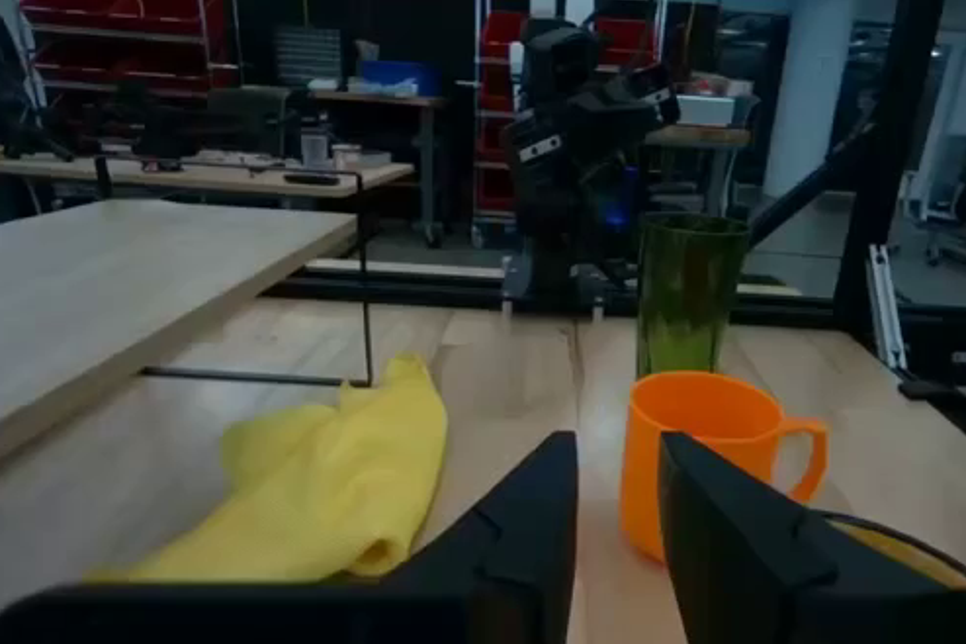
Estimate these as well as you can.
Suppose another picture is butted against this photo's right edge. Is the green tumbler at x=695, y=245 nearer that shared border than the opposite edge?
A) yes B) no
A)
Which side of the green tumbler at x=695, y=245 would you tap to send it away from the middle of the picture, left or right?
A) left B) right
A)
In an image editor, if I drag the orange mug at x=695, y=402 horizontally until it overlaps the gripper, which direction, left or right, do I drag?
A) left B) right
A)
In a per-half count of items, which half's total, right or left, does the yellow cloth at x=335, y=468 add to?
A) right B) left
B)
